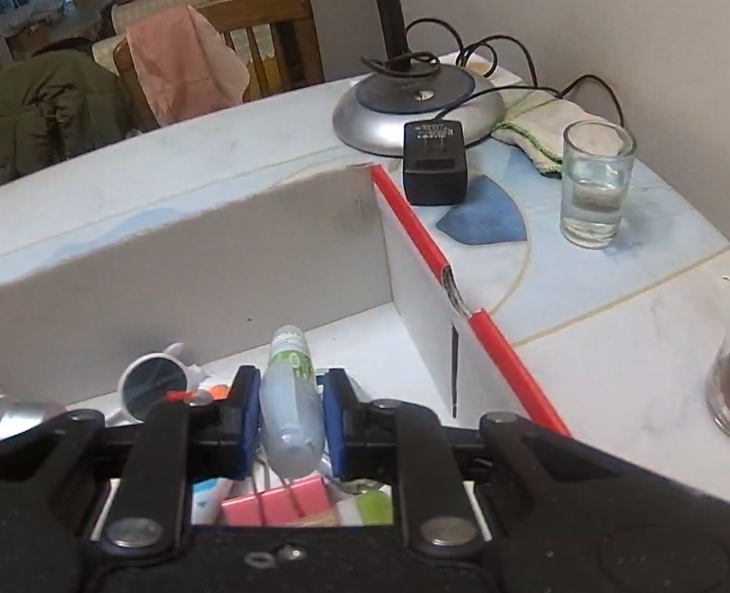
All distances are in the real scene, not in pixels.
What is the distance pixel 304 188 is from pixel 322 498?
0.530 ft

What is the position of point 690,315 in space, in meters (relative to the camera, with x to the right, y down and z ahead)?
(0.223, 0.017, 0.314)

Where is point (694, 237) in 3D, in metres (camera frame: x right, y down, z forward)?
(0.264, -0.040, 0.363)

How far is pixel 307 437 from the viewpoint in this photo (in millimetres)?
119

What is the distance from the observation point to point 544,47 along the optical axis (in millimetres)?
611

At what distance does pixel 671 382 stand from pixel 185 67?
1100mm

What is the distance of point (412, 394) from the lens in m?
0.308

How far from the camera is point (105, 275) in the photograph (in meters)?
0.275

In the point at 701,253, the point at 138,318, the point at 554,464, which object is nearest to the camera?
the point at 554,464

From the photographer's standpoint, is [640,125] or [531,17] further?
[531,17]

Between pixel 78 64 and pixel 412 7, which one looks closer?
pixel 412 7

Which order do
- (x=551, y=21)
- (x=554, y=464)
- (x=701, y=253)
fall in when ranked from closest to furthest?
(x=554, y=464)
(x=701, y=253)
(x=551, y=21)

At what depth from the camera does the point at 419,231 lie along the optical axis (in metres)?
0.244

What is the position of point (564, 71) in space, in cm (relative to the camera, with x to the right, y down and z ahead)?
(25.7, -27.1, 59.0)

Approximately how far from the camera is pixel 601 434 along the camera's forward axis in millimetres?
270

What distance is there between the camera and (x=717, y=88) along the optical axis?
372 millimetres

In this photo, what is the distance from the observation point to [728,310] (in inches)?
12.23

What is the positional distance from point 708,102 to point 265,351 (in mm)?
438

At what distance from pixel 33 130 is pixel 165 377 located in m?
1.174

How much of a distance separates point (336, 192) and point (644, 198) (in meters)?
0.279

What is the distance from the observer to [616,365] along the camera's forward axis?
0.982 feet

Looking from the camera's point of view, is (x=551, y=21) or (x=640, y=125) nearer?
(x=640, y=125)

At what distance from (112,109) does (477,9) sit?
859 mm
